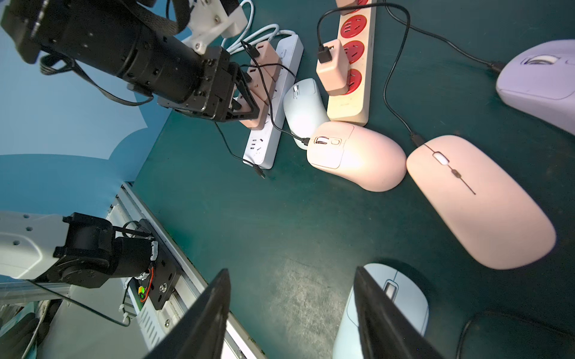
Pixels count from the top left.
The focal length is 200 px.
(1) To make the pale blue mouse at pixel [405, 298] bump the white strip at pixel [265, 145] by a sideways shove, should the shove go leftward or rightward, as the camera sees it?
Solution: leftward
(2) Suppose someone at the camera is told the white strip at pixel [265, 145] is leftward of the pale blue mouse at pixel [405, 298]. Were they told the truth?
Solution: yes
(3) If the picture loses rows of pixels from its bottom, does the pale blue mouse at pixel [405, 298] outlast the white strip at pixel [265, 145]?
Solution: no
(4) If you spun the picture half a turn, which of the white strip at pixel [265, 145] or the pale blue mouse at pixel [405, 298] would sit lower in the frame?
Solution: the white strip
